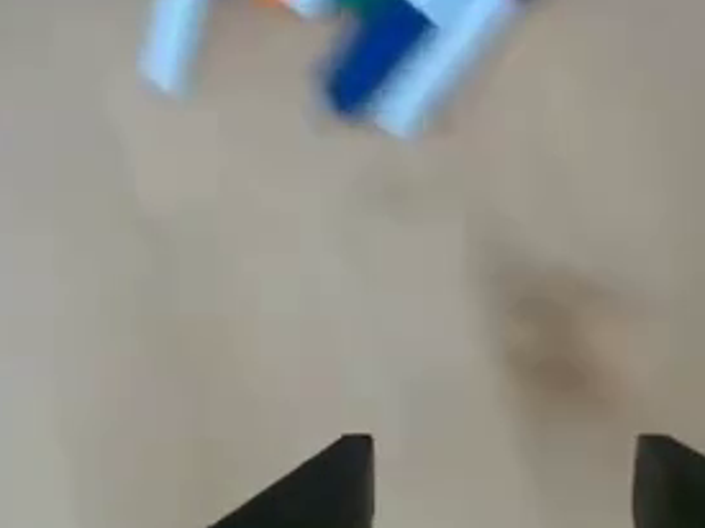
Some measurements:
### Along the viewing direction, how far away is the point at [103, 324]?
Approximately 265mm

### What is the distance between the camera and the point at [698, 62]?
Approximately 232mm

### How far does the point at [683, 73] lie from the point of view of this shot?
Approximately 233mm

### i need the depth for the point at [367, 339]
Approximately 246mm

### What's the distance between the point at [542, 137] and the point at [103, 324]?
Approximately 145mm

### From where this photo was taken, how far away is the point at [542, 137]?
Approximately 240mm

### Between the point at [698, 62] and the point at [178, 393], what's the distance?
Approximately 181mm

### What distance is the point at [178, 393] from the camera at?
Approximately 258mm

